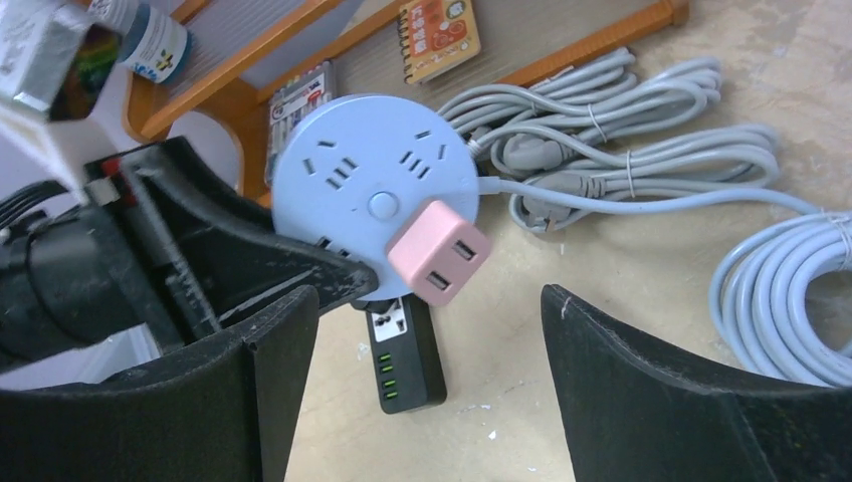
In a re-render with exponential distance fog, which would show stronger contrast, the pink plug or the black power strip? Return JSON.
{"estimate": "the pink plug"}
A rope from the camera is just long enough to reach the black power strip. Would it reach the pink plug too? Return JSON.
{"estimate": "yes"}
